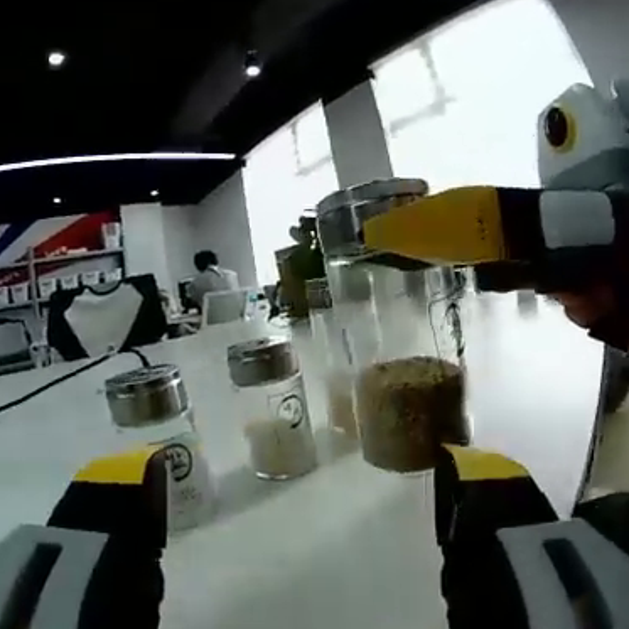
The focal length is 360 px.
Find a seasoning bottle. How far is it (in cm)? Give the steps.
Pixel: (263, 366)
Edge pixels: (241, 416), (305, 401)
Size in the image = sqrt((305 - 241)^2 + (416 - 401)^2) = 66 px
Actual size ≈ 4.1 cm
Depth = focal length * actual size / size in the image = 360 * 4.1 / 66 = 22.4 cm
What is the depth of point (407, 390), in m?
0.128
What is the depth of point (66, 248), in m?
4.211
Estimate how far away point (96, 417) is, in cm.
37.0
